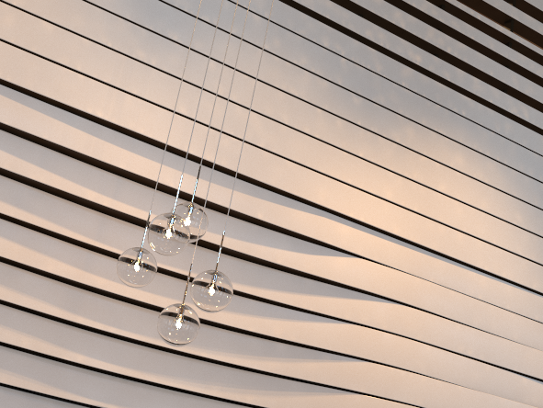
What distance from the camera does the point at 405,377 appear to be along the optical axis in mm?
4439

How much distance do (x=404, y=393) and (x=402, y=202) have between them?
3.51 ft

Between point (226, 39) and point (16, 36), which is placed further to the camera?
point (226, 39)

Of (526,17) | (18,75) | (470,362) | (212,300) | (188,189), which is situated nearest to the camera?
(212,300)

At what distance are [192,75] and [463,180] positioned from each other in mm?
1848

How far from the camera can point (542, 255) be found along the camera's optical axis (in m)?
5.20

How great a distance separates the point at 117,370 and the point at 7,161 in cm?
122

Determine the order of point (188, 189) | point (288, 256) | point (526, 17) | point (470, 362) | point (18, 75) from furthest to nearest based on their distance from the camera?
point (526, 17) > point (470, 362) > point (288, 256) > point (188, 189) > point (18, 75)

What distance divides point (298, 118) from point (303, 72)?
0.90 feet

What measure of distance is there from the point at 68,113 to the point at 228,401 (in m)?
1.79

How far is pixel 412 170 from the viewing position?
4760mm

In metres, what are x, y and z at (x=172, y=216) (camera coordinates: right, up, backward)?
(-0.38, -0.05, -3.10)

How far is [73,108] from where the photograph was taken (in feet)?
12.3

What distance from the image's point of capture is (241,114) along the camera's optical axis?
4214mm

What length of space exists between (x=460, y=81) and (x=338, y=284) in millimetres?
1584

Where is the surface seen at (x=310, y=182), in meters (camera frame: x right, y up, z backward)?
(0.20, 0.11, -4.36)

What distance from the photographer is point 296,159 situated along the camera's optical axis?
171 inches

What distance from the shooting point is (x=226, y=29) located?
4265 millimetres

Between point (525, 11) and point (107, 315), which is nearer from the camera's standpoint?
point (107, 315)

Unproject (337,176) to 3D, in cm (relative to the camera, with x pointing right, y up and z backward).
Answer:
(36, 15, -446)

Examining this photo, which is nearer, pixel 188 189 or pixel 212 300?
pixel 212 300

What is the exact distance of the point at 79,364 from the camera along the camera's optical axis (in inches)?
161

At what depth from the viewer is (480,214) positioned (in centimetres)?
499
